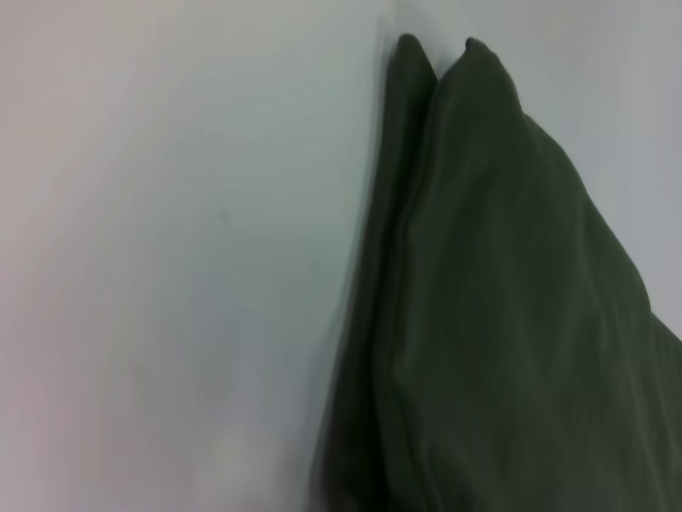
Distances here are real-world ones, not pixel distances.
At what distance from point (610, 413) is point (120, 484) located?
0.731 ft

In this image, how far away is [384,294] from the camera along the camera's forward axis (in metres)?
0.208

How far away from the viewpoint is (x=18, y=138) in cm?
13.3

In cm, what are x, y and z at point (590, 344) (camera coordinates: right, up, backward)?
(11.3, -3.7, -28.7)

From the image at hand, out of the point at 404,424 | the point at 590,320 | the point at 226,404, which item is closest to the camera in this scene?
the point at 226,404

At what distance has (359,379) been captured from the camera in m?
0.199

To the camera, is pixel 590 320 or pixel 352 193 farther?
pixel 590 320

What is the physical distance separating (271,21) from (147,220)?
0.082 m

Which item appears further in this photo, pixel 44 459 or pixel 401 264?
pixel 401 264

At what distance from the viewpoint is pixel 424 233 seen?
0.219 m

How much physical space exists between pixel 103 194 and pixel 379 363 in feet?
0.306

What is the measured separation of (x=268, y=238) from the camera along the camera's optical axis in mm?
184

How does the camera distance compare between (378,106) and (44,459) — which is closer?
(44,459)

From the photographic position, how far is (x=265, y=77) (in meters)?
0.194

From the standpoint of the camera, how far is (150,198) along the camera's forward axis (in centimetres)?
15.6

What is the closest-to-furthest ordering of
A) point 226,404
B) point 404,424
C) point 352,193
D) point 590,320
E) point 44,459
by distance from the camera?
point 44,459 < point 226,404 < point 404,424 < point 352,193 < point 590,320

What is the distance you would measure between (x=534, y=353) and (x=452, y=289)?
5.1 cm

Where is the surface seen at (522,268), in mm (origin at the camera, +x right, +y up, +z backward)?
(73, -3, -250)

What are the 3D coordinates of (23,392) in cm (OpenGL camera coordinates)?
(-6.0, -2.5, -12.7)

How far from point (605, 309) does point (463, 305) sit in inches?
4.91

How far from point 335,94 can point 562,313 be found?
13.1 cm

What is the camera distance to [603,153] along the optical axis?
1.470 ft

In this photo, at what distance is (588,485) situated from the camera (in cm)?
25.8
